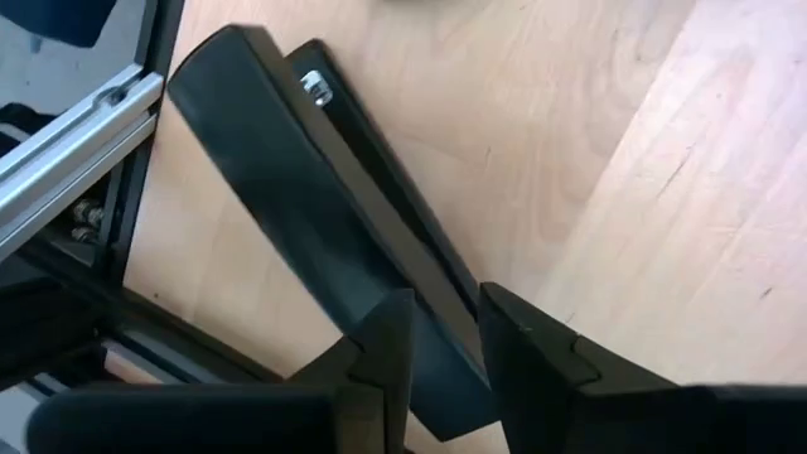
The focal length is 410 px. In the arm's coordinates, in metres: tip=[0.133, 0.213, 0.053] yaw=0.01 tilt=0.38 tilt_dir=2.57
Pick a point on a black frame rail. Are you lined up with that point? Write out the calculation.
Black frame rail: at (136, 145)
Going straight down, the gripper lands at: (453, 287)
Offset right in the image ≈ -0.153 m
Offset up in the image ≈ 0.045 m
Image right, in the arm's axes = (cos(yaw), sin(yaw)) = (cos(0.01), sin(0.01)) = (1.000, 0.010)
Image up, in the arm's axes = (-sin(yaw), cos(yaw)) = (-0.010, 1.000)
Move = offset right · image right + offset up · image up = -0.153 · (1.000, 0.010) + 0.045 · (-0.010, 1.000) = (-0.153, 0.043) m
Target = tip + move = (0.133, 0.213) + (-0.153, 0.043) = (-0.020, 0.256) m
Length of the move = √((-0.153)² + 0.043²) = 0.159 m
Lined up (within 0.02 m)? 0.159 ≥ 0.02, so no
